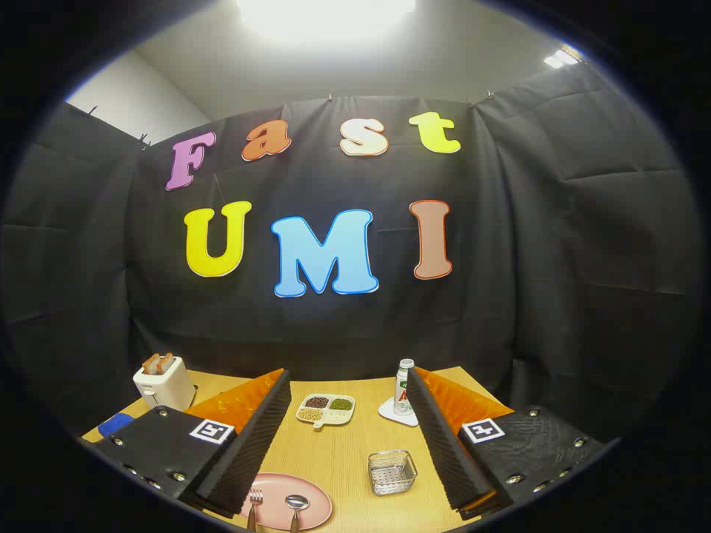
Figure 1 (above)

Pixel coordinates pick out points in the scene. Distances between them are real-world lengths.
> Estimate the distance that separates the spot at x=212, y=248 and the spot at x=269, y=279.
About 0.264 m.
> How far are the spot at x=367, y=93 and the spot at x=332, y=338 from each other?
About 1.247 m.
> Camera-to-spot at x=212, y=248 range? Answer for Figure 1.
About 0.744 m.
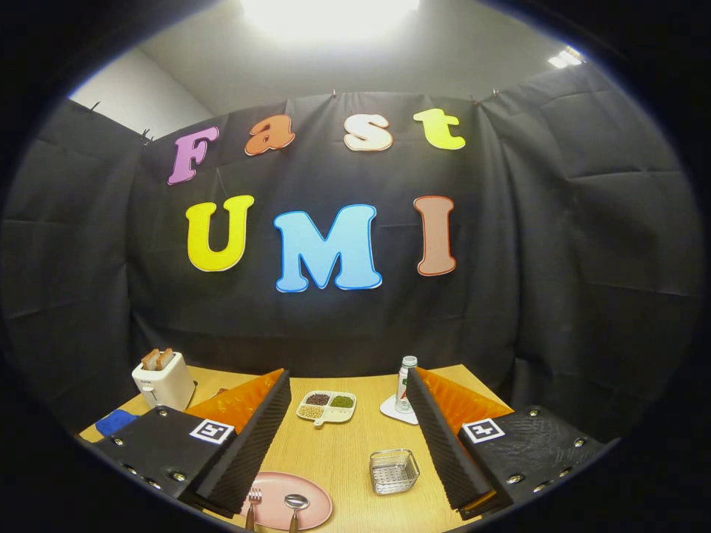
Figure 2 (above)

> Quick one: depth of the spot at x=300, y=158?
About 0.755 m.
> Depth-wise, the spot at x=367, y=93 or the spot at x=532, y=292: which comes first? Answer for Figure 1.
The spot at x=532, y=292.
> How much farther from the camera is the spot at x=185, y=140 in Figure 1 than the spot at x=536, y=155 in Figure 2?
0.156 m.
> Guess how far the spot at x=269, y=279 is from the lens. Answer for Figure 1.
About 0.749 m.
